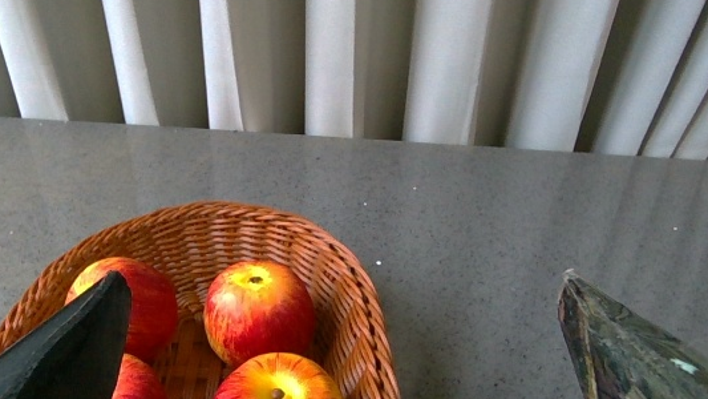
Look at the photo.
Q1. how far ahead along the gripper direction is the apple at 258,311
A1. The apple at 258,311 is 16.1 cm ahead.

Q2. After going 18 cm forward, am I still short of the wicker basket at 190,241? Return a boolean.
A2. True

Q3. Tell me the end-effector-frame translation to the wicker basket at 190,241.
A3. Move 8.9 cm left, 18.7 cm down and 26.8 cm forward.

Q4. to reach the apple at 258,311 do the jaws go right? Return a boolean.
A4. False

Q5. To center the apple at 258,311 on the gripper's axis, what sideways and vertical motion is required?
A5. To line the gripper up with the apple at 258,311 in its own frame, it should move 2.9 cm left and 16.1 cm down.

